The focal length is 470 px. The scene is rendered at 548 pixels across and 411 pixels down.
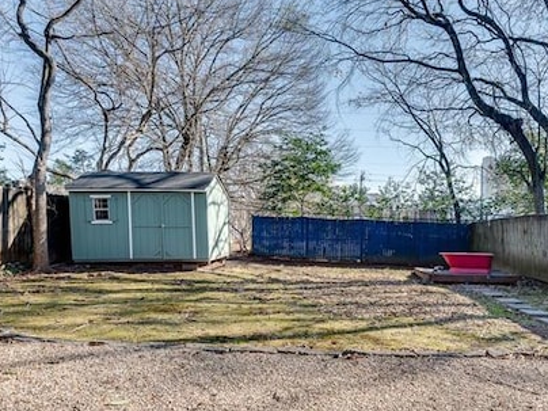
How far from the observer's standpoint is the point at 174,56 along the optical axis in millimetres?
15675

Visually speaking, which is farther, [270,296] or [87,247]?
[87,247]

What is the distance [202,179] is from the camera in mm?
11623

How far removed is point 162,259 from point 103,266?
1368mm

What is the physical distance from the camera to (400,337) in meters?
4.40

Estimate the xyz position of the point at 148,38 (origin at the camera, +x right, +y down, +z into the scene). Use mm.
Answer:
(-3593, -4875, 14430)

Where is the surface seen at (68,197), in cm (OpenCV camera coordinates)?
(-477, -20, 1193)

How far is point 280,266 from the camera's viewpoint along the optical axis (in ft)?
42.3

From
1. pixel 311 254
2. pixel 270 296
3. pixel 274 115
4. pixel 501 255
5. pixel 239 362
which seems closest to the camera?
pixel 239 362

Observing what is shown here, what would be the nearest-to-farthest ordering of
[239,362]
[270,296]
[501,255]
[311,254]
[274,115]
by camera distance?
1. [239,362]
2. [270,296]
3. [501,255]
4. [311,254]
5. [274,115]

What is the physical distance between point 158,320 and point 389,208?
14834mm

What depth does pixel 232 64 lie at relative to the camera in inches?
642

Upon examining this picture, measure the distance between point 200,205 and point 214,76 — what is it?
6.75 m

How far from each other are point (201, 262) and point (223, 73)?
7.66 m

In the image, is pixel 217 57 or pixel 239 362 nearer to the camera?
pixel 239 362

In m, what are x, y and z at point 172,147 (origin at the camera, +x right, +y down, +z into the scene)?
(-3.47, -2.05, 17.27)

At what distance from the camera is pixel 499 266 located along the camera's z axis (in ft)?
37.2

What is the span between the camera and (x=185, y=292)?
7.75 m

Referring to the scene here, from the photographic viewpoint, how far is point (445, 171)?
60.6 ft

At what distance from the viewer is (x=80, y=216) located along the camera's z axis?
1139cm

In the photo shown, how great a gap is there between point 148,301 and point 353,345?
11.8 ft

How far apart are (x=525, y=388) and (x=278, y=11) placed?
14.6m

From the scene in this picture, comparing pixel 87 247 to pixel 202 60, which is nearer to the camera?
pixel 87 247
